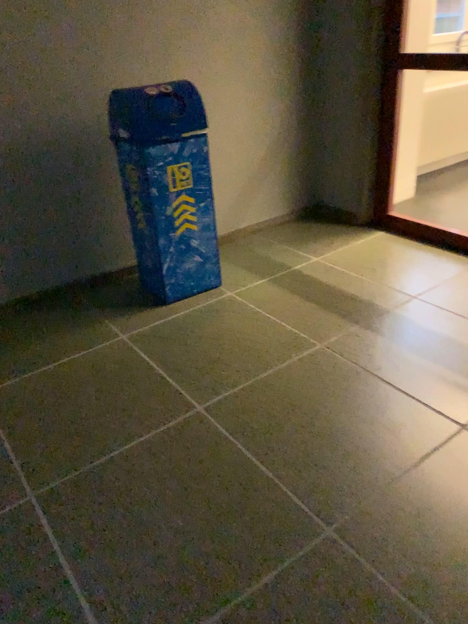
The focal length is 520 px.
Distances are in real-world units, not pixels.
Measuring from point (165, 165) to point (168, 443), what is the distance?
4.49 ft

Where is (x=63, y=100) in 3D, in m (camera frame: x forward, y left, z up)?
(2.69, 0.88, 1.07)

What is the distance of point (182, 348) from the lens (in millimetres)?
2465

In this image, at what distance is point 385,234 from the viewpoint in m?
3.56

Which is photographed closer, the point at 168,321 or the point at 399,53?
the point at 168,321

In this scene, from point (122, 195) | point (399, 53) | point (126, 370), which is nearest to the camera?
point (126, 370)

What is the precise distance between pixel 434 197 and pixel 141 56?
2.47 m

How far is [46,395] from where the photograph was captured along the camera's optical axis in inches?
87.3

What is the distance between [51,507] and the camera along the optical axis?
5.55ft

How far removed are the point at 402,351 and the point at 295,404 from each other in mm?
607

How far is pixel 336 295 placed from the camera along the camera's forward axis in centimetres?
282

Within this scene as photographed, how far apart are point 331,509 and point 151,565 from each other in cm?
57

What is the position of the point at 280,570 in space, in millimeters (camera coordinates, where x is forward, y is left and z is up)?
(1438, -132, -738)

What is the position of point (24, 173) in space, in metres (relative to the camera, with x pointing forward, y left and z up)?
(2.70, 1.09, 0.69)

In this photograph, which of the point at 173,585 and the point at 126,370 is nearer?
the point at 173,585

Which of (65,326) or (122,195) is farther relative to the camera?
(122,195)

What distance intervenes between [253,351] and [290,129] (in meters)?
1.92

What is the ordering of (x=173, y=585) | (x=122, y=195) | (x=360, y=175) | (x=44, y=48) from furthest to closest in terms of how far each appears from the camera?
(x=360, y=175) → (x=122, y=195) → (x=44, y=48) → (x=173, y=585)

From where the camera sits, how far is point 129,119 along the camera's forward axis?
244cm

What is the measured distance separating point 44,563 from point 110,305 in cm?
159

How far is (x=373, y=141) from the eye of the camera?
3.44 metres

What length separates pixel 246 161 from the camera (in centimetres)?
351

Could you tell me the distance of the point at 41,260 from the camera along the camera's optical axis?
2.93m
